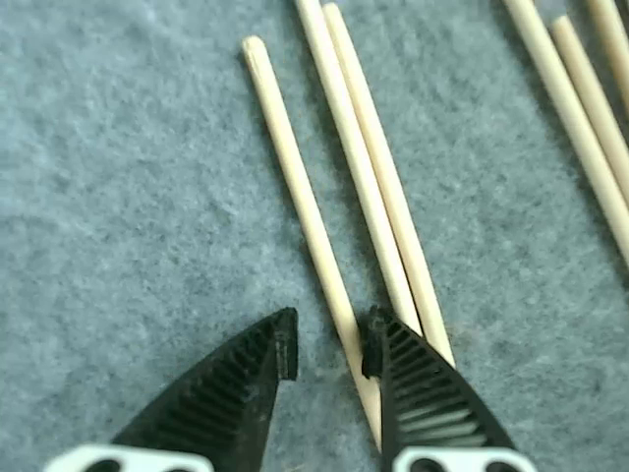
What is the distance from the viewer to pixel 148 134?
0.117m

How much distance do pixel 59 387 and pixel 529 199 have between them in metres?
0.139

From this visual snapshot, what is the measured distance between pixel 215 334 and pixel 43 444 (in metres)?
0.054

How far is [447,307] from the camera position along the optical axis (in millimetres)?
126

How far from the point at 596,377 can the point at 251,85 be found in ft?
0.423

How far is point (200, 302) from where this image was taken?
12.1 cm

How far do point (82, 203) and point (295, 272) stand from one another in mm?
59

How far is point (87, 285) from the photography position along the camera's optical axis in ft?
0.388

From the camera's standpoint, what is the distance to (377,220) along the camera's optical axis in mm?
118

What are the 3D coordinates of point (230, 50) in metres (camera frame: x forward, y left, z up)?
(0.117, 0.025, 0.049)

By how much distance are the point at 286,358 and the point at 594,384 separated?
9.2cm

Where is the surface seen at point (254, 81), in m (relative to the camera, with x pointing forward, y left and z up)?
(0.116, 0.019, 0.040)

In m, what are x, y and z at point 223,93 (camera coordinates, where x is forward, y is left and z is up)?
(0.118, 0.027, 0.038)

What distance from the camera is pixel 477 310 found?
0.126 m

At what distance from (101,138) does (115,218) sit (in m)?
0.021

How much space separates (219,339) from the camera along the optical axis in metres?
0.122

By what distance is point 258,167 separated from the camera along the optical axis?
0.393 feet

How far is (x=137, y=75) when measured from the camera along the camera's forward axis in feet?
0.380
